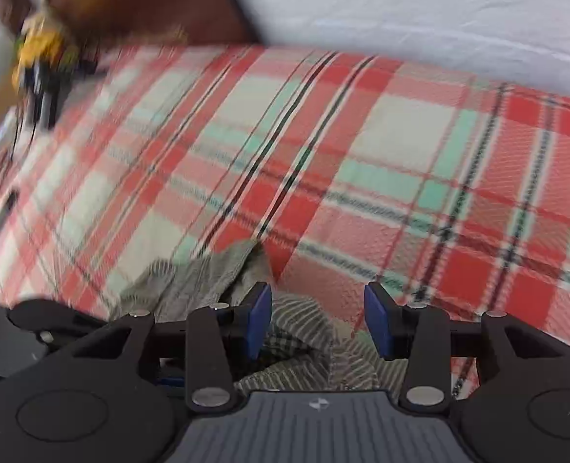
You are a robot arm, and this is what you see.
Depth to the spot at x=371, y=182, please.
0.287 metres
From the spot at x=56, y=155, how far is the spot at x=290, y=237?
0.574 metres
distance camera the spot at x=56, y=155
0.612 metres
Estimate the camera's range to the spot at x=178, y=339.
0.085 metres
